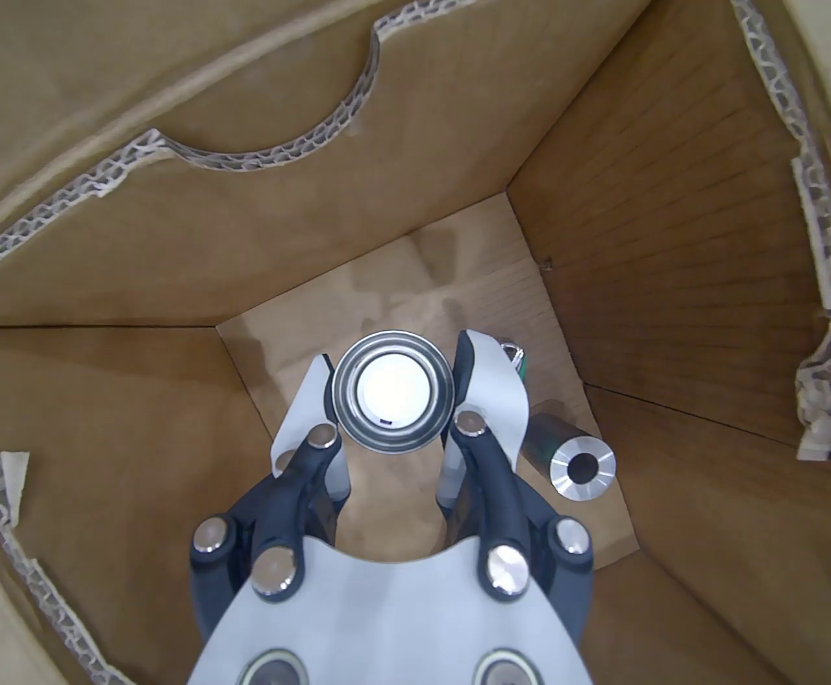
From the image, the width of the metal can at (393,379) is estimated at 0.040 m.
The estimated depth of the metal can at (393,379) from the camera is 0.101 m.
